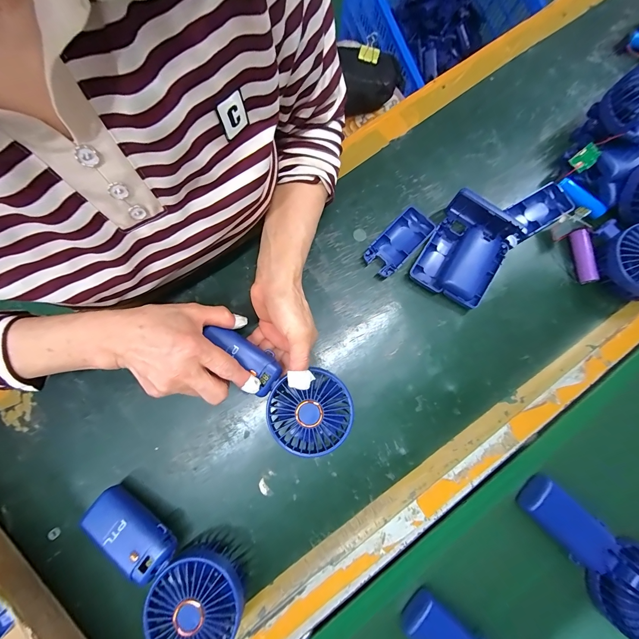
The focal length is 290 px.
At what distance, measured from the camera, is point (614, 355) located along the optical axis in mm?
344

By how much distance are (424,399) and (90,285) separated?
0.347 m

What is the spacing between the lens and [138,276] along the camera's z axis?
10.07 inches

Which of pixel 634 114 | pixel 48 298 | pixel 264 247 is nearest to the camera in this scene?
pixel 48 298

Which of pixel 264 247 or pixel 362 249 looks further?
pixel 362 249

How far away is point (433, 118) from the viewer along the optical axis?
1.342 ft

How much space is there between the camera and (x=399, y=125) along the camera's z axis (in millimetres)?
402

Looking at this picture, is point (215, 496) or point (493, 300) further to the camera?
point (493, 300)

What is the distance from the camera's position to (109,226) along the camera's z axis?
0.707ft

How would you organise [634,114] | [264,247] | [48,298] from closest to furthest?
1. [48,298]
2. [264,247]
3. [634,114]

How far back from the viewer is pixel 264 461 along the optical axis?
0.323 meters

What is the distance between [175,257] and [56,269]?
0.274 ft

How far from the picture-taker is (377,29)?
2.866 feet

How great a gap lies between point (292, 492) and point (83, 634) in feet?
0.802

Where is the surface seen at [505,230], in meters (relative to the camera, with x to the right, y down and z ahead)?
(0.227, -0.109, 0.354)

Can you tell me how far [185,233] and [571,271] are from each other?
451 millimetres

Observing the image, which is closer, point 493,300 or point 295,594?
point 295,594

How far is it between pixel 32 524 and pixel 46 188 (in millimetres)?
362

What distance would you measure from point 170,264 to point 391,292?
0.796ft

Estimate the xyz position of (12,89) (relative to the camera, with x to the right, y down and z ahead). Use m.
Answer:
(-0.159, -0.119, 0.151)

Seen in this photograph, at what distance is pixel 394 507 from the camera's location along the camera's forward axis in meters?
0.314

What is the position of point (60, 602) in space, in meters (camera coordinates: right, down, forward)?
(-0.265, 0.289, 0.297)

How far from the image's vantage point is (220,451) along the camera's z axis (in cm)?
32.5
